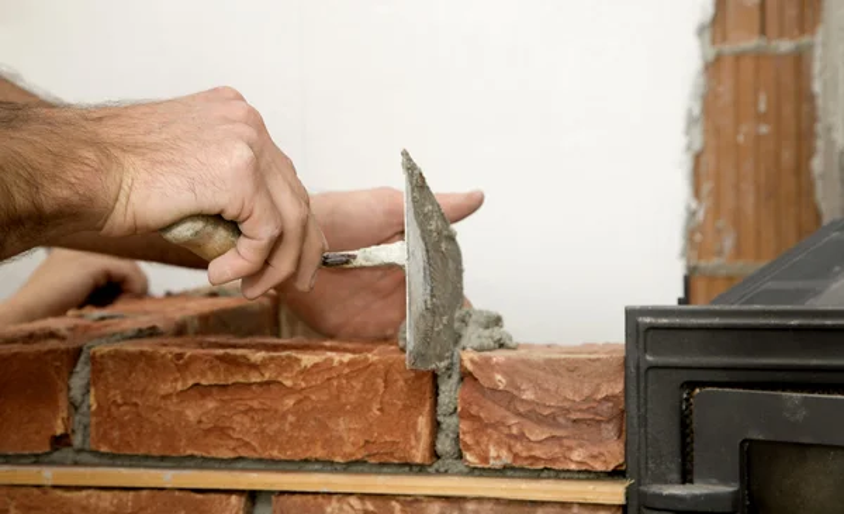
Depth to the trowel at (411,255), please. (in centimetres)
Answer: Around 83.3 cm.
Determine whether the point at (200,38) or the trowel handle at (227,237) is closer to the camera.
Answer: the trowel handle at (227,237)
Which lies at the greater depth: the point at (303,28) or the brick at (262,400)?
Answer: The point at (303,28) lies farther out.
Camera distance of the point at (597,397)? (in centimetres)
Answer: It's about 86.4 cm away.
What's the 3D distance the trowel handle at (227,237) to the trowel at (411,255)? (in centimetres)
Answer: Best guess: 11.2 cm.
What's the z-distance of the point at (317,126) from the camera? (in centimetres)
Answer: The point at (317,126) sits about 134.0 cm away.
